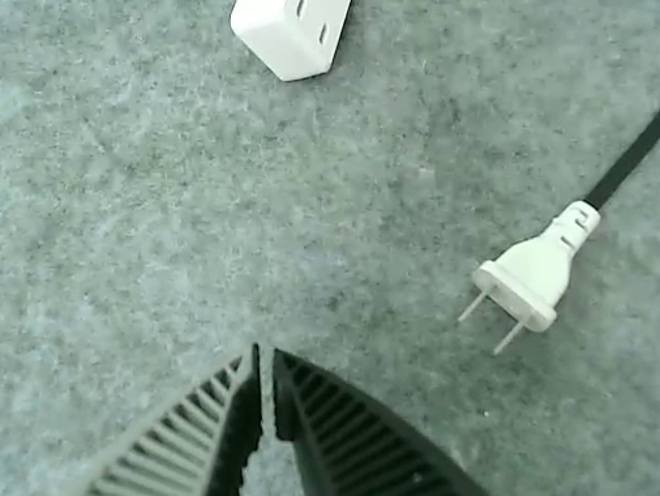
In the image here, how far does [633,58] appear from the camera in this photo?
182 millimetres

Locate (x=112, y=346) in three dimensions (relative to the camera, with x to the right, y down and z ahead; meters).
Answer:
(-0.059, 0.027, 0.159)

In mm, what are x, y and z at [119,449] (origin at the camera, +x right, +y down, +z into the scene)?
(-32, 31, 89)

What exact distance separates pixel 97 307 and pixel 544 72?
0.482 feet

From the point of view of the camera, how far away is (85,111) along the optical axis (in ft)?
0.585

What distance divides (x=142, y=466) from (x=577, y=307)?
122 mm

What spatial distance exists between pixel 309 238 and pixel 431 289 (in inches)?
1.43

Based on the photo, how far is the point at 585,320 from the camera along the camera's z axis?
16.1cm

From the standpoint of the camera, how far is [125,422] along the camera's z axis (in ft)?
0.505

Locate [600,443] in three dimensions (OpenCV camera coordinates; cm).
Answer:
(6.9, 4.9, 15.3)

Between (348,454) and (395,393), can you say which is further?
(395,393)

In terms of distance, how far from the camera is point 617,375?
158 mm

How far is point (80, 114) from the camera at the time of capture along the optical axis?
0.178 meters

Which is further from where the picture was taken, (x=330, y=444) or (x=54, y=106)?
(x=54, y=106)

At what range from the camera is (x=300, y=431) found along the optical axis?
10.2cm

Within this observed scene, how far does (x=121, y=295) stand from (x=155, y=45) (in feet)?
0.262

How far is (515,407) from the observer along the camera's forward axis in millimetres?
155

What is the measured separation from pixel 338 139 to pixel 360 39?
3.4cm

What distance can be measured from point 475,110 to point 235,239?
80mm

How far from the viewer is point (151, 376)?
157 mm

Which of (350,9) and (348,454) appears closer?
(348,454)
